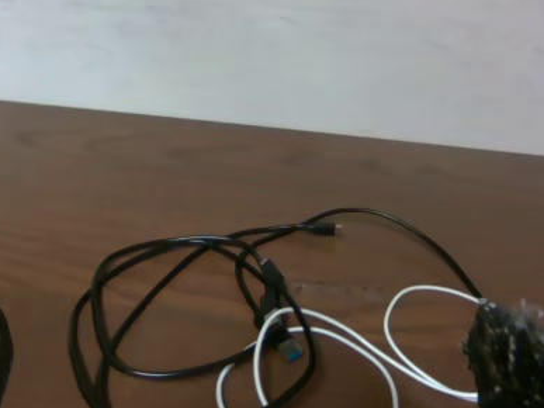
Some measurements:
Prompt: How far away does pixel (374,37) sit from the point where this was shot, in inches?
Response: 21.3 inches

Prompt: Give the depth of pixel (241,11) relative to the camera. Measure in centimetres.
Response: 53.5 centimetres

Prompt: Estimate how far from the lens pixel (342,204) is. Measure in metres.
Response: 0.466 metres

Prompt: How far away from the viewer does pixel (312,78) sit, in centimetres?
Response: 57.1 centimetres

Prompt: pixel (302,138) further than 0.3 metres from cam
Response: yes

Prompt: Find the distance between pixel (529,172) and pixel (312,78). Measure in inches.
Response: 10.9 inches

